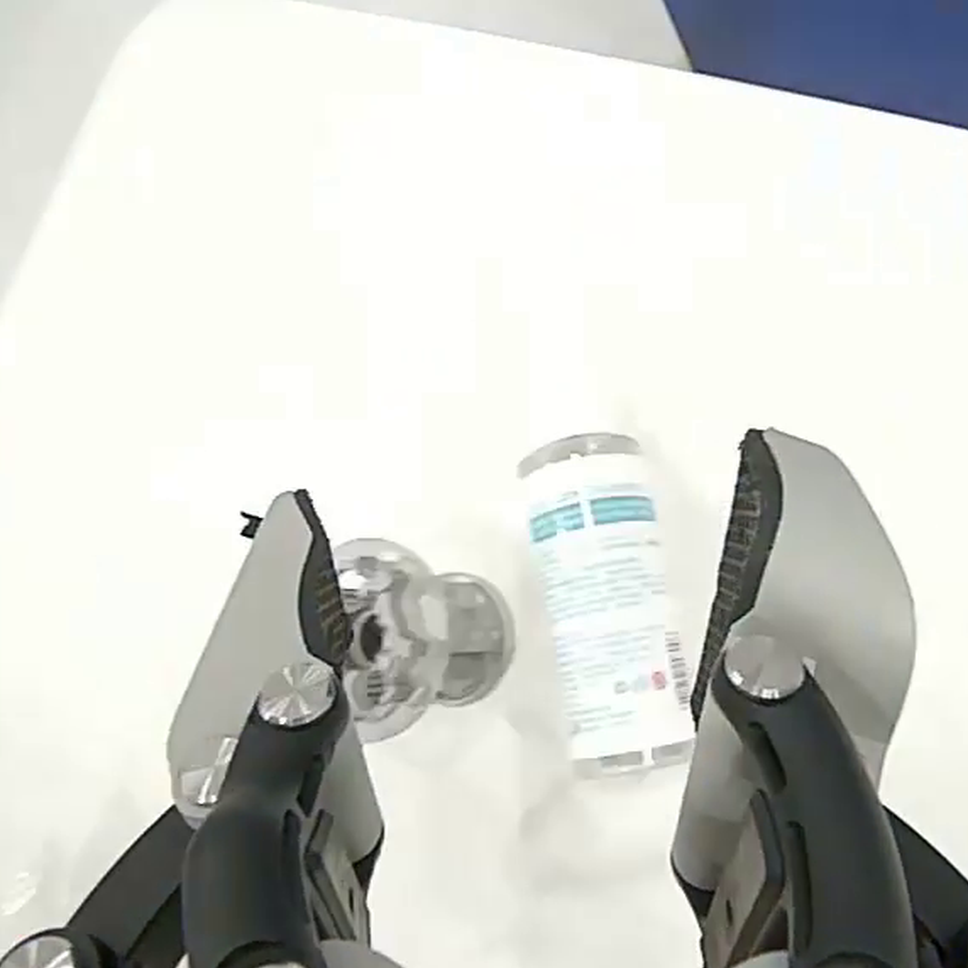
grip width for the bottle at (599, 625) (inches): 1.4
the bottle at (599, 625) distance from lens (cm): 21.8
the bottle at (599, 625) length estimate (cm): 9.0
